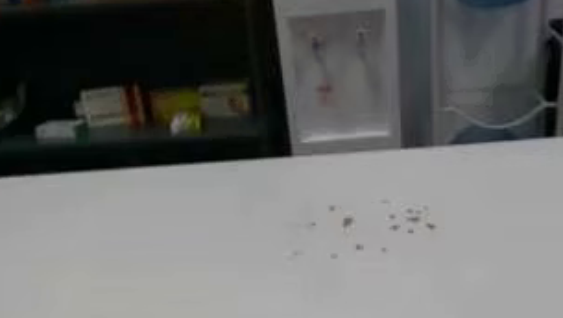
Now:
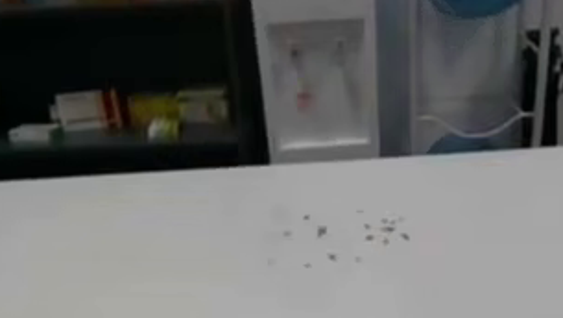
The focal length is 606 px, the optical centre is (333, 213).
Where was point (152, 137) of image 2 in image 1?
[175, 132]
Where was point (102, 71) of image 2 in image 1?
[125, 66]
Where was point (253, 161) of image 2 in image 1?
[275, 154]
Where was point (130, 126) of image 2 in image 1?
[152, 121]
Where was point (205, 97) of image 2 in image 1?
[227, 91]
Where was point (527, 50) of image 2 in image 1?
[550, 40]
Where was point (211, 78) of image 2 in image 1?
[232, 72]
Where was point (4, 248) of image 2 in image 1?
[36, 240]
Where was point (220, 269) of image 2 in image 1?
[247, 259]
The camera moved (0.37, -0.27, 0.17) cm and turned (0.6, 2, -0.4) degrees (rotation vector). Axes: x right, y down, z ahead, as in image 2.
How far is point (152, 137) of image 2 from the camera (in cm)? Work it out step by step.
Same point in image 1: (175, 132)
Lens distortion: small
With the camera's turn undone = (175, 132) rotated by (-0.6, -2, 0.4) degrees = (153, 137)
Disparity in x = 153 - 152 = 1 px, too small to triangulate
Depth ≈ 171.4 cm
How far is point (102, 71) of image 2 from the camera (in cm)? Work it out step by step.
Same point in image 1: (125, 66)
Lens distortion: small
With the camera's turn undone = (125, 66) rotated by (-0.6, -2, 0.4) degrees = (103, 69)
Disparity in y = 69 - 71 = -2 px, too small to triangulate
Depth ≈ 189.4 cm
